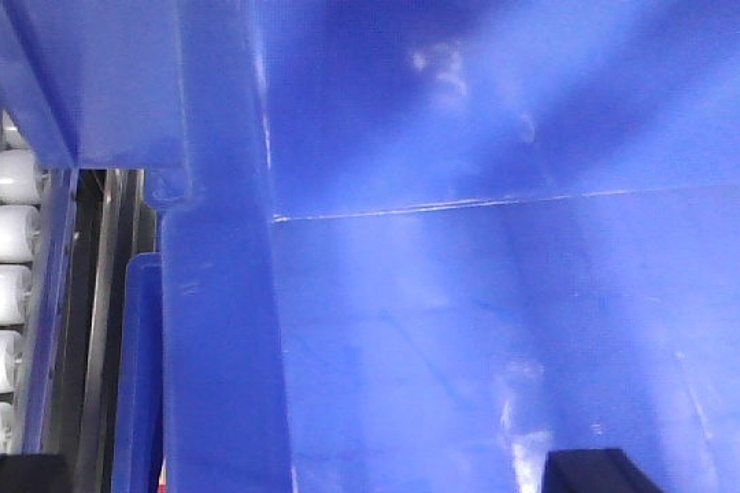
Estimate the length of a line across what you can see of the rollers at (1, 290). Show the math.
True span ≈ 3.4 cm
Edges: (1, 266), (1, 325)
Apparent span = 325 − 266 = 59 px
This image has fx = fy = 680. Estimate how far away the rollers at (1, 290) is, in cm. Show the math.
Depth = focal length × true span / apparent span = 680 × 3.4 / 59 = 39.2 cm
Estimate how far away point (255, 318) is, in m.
0.149
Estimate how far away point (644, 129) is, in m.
0.294
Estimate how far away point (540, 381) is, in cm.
29.8
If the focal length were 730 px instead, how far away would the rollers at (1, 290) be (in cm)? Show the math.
Depth = focal length × true span / apparent span = 730 × 3.4 / 59 = 42.1 cm
